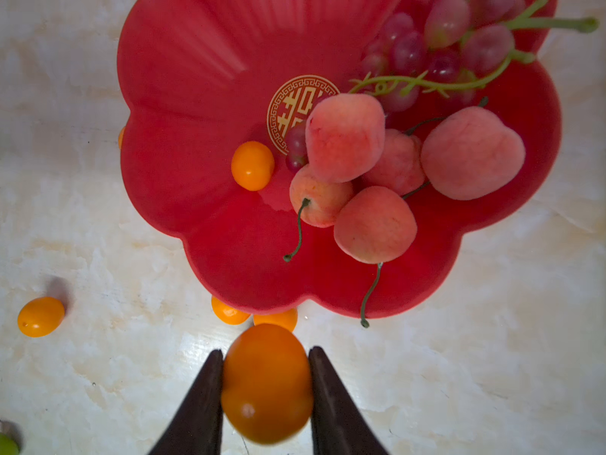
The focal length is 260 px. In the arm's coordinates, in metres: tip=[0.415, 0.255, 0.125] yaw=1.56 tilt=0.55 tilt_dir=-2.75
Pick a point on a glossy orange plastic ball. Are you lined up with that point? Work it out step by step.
Glossy orange plastic ball: pixel (267, 389)
Where the gripper would land: (264, 361)
Error right in the picture ≈ 0.006 m
Error up in the picture ≈ 0.002 m
Picture right, in the arm's axes = (cos(yaw), sin(yaw)) = (cos(1.56), sin(1.56)) = (0.011, 1.000)
Picture up, in the arm's axes = (-sin(yaw), cos(yaw)) = (-1.000, 0.011)
Move = error right * picture right + error up * picture up = 0.006 * (0.011, 1.000) + 0.002 * (-1.000, 0.011) = (-0.002, 0.006) m
Target = tip + move = (0.415, 0.255) + (-0.002, 0.006) = (0.413, 0.261) m
Distance to move = sqrt((-0.002)^2 + 0.006^2) = 0.006 m
Lined up (within 0.02 m)? 0.006 < 0.02, so yes
